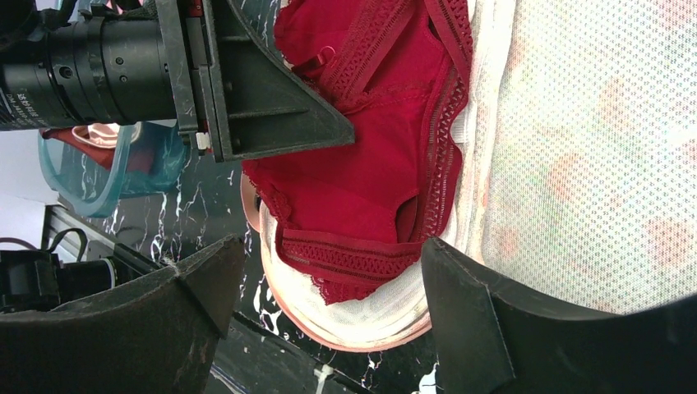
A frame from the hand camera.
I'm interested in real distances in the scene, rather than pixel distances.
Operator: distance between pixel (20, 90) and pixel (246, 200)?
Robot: 177 millimetres
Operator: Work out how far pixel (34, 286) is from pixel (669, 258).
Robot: 578 millimetres
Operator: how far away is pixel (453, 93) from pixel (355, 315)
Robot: 155 millimetres
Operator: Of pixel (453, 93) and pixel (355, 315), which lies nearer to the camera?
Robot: pixel (453, 93)
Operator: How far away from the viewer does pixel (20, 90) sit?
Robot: 178 millimetres
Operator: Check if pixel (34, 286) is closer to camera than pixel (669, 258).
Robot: no
